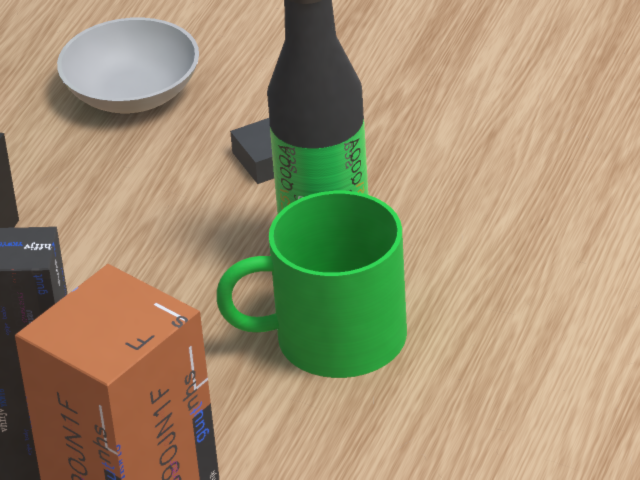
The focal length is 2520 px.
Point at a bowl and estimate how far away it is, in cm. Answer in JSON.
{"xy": [128, 64], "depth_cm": 184.6}
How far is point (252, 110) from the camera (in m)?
1.802
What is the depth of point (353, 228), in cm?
160.5
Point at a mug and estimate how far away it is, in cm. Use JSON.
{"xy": [330, 305], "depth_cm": 154.3}
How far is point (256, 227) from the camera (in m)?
1.701
